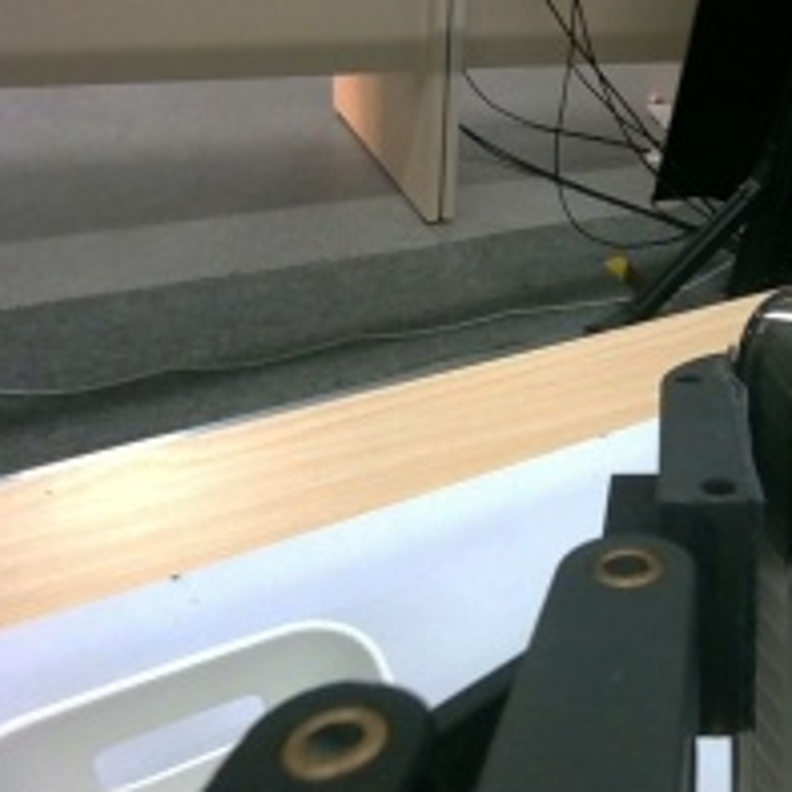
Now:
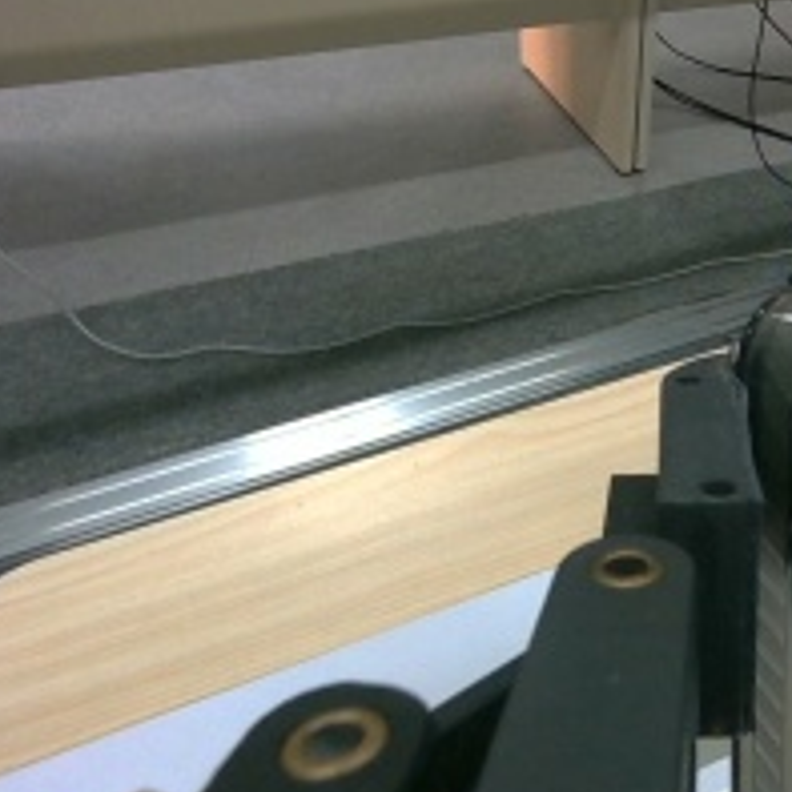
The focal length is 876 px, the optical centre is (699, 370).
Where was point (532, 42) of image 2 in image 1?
[344, 89]
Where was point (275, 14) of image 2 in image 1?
[42, 42]
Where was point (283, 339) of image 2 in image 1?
[37, 381]
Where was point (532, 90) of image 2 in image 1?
[343, 136]
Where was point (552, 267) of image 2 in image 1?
[346, 312]
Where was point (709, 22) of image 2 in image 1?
[530, 80]
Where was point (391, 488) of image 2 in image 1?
[17, 509]
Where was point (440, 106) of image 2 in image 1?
[241, 146]
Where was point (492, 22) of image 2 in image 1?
[288, 66]
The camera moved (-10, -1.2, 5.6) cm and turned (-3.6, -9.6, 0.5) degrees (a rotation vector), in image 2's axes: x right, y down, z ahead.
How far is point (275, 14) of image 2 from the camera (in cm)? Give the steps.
Match in image 1: (42, 42)
Lens distortion: too large to triangulate
Depth by eye ~ 133.0 cm
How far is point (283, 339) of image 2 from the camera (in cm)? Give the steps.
Match in image 1: (37, 381)
Lens distortion: too large to triangulate
Depth by eye ~ 137.8 cm
